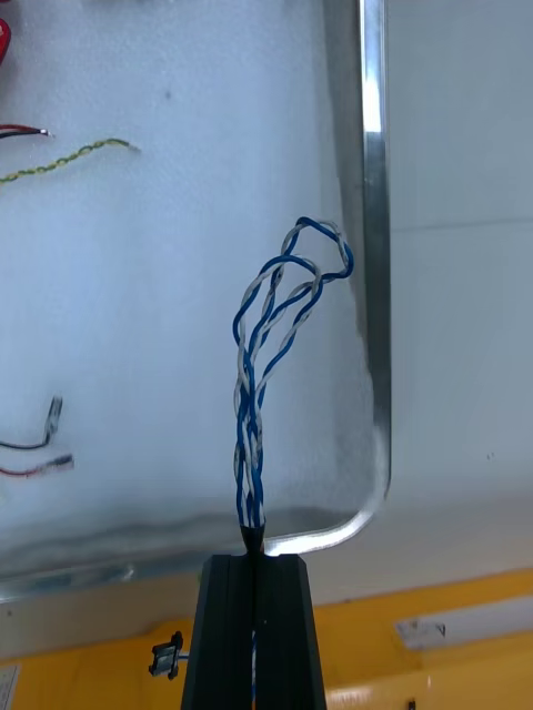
Q: Estimate depth: the spot at (x=231, y=456).
A: around 23.7cm
Q: Which object lies further away from the lens, the tray @ (x=375, y=276) or the spot at (x=300, y=444)?
A: the spot at (x=300, y=444)
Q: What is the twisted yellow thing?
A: It is a twisted length of yellow and dark wire.
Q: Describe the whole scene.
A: A shiny metal tray sits on a pale surface, with several loose wires lying toward its left side. In front of it, a black gripper holds a loop of twisted blue and white wire. A yellow-orange strip runs along the bottom of the view.
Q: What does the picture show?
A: A black gripper holds a looped bundle of twisted blue and white wire above a metal tray with other wires in it.
